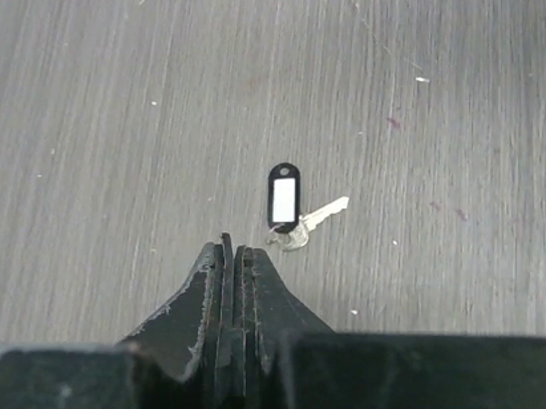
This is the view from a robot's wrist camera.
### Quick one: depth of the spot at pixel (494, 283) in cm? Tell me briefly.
Roughly 30.8 cm.

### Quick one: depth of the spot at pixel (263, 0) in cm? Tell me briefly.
Roughly 39.2 cm.

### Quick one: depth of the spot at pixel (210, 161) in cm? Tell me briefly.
Roughly 36.8 cm.

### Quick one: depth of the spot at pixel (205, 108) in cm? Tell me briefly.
Roughly 38.0 cm.

